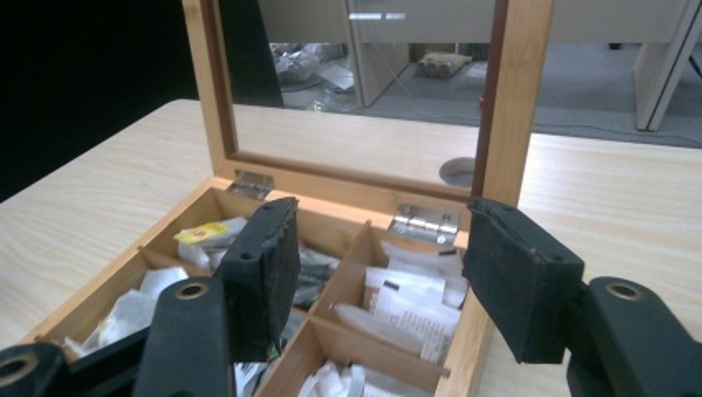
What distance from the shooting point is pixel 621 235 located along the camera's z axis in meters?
0.272

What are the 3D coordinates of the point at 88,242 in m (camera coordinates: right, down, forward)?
(-0.274, 0.046, 0.374)

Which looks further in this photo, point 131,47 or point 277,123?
point 131,47

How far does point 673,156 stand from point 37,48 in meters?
1.144

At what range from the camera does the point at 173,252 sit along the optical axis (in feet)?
0.831

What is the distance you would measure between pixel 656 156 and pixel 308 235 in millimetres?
328

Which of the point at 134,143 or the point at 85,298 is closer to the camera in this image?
the point at 85,298

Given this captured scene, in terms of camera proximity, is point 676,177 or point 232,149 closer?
point 232,149

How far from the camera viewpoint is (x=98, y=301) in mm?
220

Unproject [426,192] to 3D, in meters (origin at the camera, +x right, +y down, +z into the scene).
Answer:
(0.044, -0.003, 0.208)

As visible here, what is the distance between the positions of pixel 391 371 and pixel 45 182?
546mm

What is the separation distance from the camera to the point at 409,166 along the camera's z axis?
218 millimetres

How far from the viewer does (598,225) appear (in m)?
0.282

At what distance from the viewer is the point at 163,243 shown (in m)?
0.249

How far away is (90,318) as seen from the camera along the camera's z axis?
0.709 feet

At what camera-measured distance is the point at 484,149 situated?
0.599 feet

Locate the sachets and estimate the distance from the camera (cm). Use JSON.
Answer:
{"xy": [409, 308], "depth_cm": 20.3}

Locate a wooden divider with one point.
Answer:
[348, 252]

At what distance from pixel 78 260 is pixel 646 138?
1.660 metres
